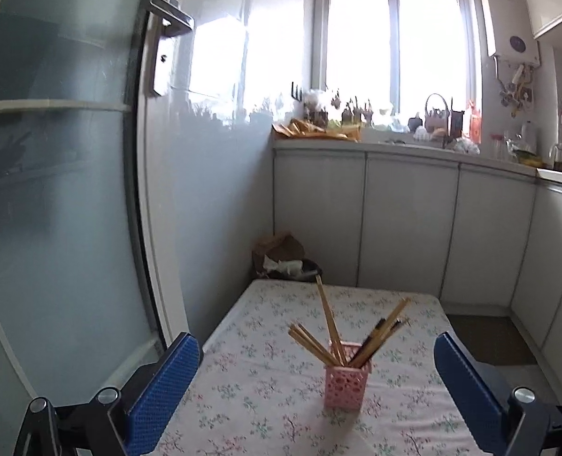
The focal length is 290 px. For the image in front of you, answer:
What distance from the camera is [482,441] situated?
0.051 m

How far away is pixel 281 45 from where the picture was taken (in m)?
1.171

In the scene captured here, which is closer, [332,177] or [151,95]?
[151,95]

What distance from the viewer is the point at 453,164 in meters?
1.000

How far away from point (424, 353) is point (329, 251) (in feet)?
2.448

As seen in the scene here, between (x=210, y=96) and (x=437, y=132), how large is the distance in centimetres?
119.9

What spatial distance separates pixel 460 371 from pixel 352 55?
1.982 m

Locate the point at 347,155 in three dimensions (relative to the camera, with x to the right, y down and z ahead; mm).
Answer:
(265, -300, 1135)

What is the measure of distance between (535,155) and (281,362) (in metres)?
1.599

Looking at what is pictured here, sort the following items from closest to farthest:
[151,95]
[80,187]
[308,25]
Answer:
[80,187]
[151,95]
[308,25]

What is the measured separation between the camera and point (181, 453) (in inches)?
12.56

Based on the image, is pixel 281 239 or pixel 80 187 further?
pixel 281 239

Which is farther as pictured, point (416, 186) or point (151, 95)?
point (416, 186)

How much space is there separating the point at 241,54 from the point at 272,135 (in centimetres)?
41.7

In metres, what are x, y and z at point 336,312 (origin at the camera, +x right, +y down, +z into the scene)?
(0.143, 0.220, 0.725)

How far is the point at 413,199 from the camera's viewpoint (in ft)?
3.574

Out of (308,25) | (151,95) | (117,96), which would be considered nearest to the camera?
(117,96)

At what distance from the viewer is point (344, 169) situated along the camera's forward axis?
115.4 centimetres

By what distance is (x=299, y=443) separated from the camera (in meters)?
0.352

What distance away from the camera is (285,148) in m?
1.211

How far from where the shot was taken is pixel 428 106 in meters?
1.467

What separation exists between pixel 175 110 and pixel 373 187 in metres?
0.825

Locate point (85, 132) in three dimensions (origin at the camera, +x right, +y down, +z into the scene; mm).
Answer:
(-247, -123, 286)
